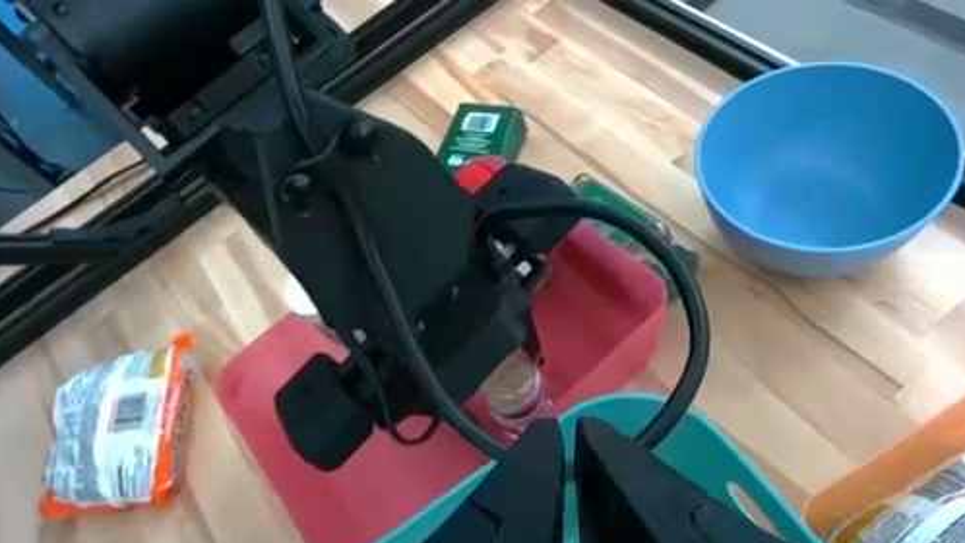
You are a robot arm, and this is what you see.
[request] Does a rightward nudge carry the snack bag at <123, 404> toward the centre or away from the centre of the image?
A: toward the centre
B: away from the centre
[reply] A
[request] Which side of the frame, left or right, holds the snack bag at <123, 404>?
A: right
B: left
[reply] B
